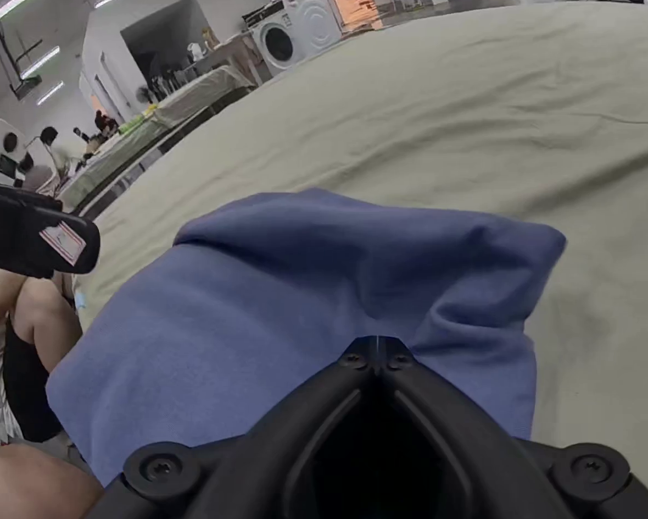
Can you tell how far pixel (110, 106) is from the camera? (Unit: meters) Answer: Roughly 4.866 meters
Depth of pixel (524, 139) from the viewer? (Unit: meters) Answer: Roughly 0.182 meters
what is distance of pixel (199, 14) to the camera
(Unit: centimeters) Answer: Roughly 523.6 centimeters
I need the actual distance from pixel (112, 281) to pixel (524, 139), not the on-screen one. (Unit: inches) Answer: Roughly 17.5 inches
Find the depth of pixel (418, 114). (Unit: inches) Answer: Roughly 10.8 inches
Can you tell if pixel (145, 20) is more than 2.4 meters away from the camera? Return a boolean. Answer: True
